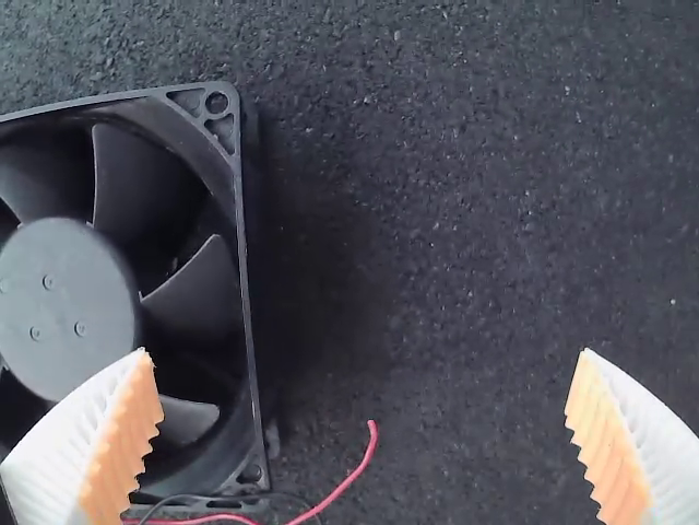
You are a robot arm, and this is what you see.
<question>Let me know the depth of point (x=301, y=334).</question>
<answer>6.0 inches</answer>
<question>Let me know the depth of point (x=335, y=48).</question>
<answer>5.7 inches</answer>
<question>Let me know the depth of the fan at (x=110, y=284).</question>
<answer>4.7 inches</answer>
<question>Let me know the depth of point (x=129, y=210).</question>
<answer>4.8 inches</answer>
<question>Let me know the depth of point (x=293, y=177).</question>
<answer>5.8 inches</answer>
